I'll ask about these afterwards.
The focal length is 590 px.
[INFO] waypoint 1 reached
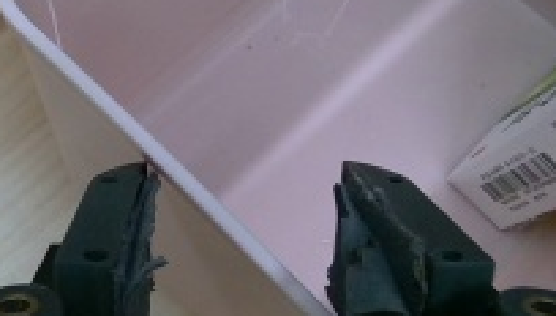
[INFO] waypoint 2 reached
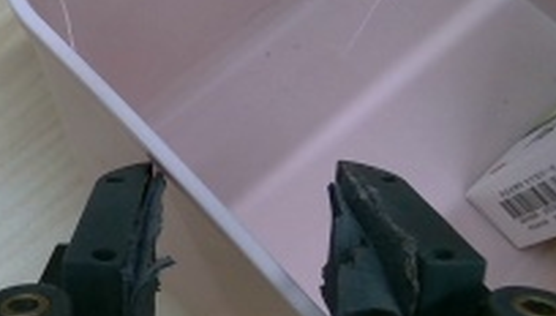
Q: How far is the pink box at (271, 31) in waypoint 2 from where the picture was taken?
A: That's 25.7cm.
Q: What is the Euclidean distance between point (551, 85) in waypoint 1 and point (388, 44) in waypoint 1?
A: roughly 6.7cm
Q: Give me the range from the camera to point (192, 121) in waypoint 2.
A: Around 23.3cm.
